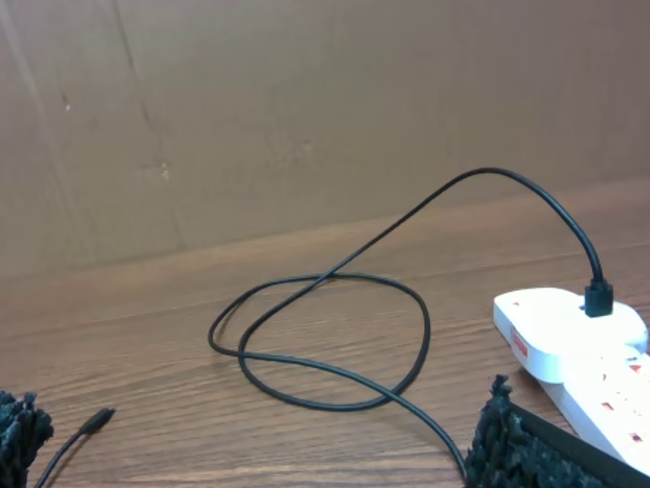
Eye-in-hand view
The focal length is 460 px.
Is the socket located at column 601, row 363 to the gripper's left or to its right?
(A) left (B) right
B

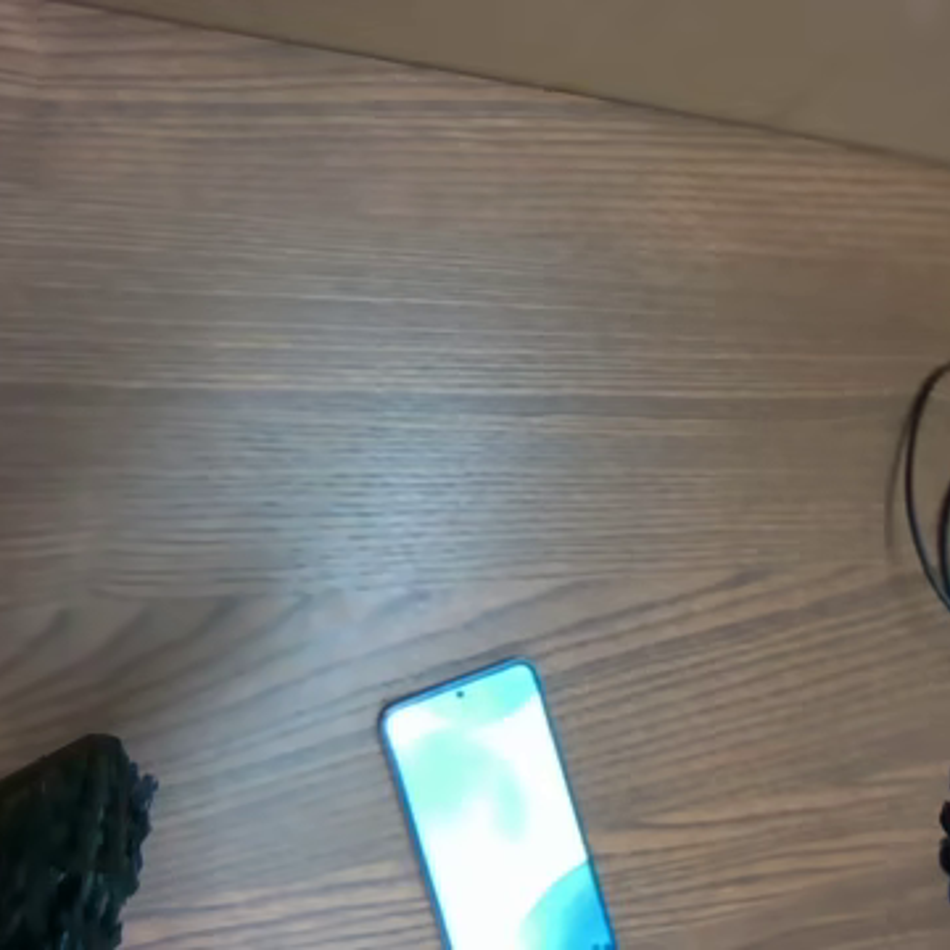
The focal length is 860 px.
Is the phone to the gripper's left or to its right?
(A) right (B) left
B

